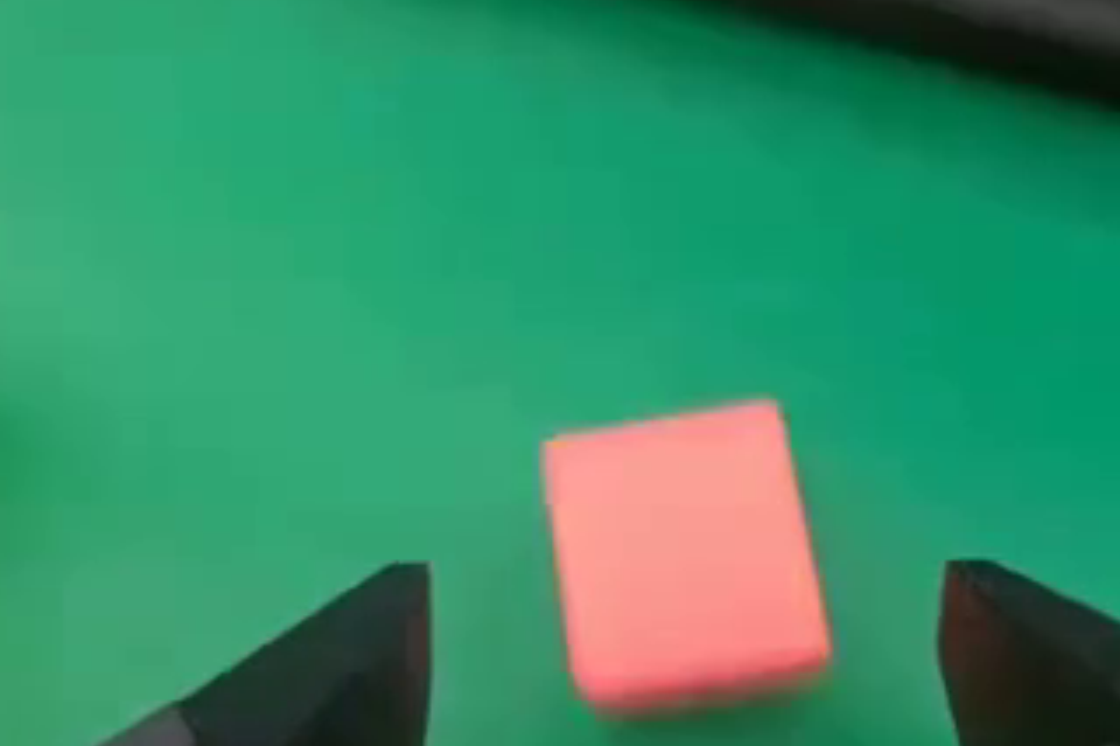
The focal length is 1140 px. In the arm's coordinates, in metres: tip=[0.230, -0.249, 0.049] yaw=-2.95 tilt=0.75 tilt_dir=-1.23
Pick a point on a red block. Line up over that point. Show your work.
Red block: pixel (680, 555)
Spot straight below the gripper: (690, 648)
Offset right in the picture ~ -0.001 m
Offset up in the picture ~ 0.010 m
Picture right, in the arm's axes = (cos(yaw), sin(yaw)) = (cos(-2.95), sin(-2.95)) = (-0.982, -0.190)
Picture up, in the arm's axes = (-sin(yaw), cos(yaw)) = (0.190, -0.982)
Move = offset right * picture right + offset up * picture up = -0.001 * (-0.982, -0.190) + 0.010 * (0.190, -0.982) = (0.003, -0.010) m
Goal = tip + move = (0.230, -0.249) + (0.003, -0.010) = (0.233, -0.259) m
Length of the move = sqrt(0.003**2 + (-0.010)**2) = 0.010 m
Already lined up (within 0.02 m)? 0.010 < 0.02, so yes
